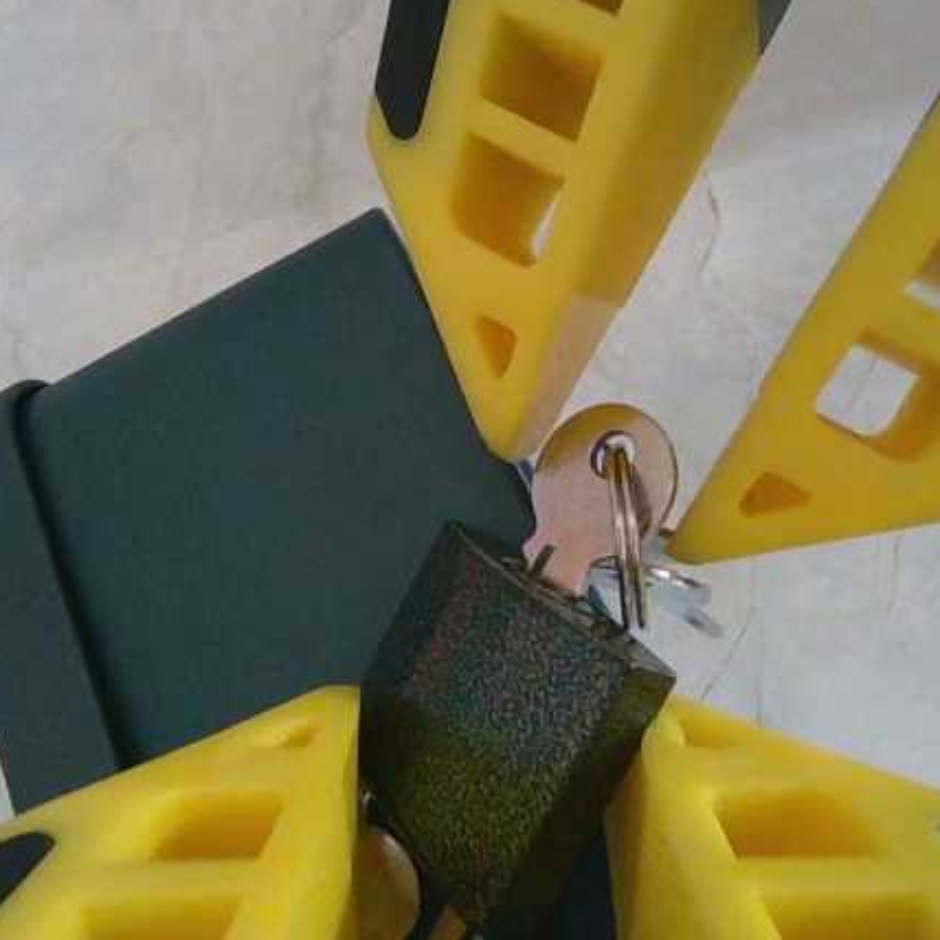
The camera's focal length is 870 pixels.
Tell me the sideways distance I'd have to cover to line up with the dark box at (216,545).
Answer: Left by 3.5 cm
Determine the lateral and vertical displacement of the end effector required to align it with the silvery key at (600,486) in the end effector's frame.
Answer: Right by 1.1 cm and up by 2.7 cm
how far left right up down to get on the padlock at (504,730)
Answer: Right by 0.1 cm and up by 1.2 cm
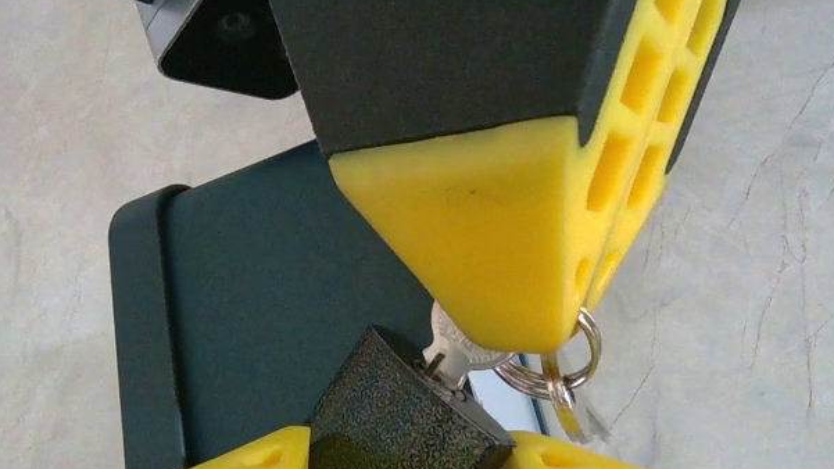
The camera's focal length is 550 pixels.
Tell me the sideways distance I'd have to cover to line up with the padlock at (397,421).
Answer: Left by 0.3 cm
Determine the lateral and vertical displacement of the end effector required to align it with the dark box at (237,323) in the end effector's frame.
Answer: Left by 3.7 cm and up by 0.9 cm
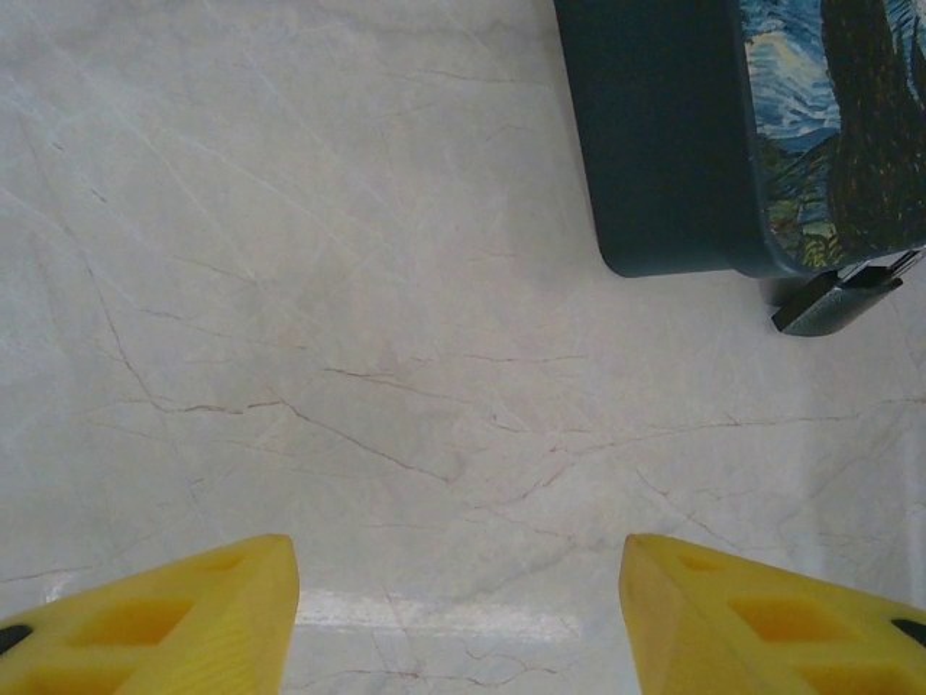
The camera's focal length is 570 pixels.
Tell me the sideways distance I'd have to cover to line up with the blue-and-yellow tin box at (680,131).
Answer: Right by 5.6 cm
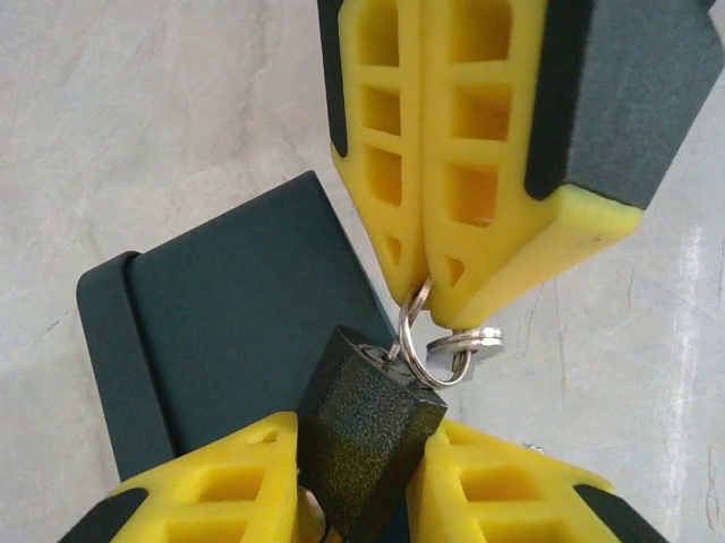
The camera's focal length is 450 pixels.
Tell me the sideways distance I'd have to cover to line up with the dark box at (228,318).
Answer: Left by 3.3 cm
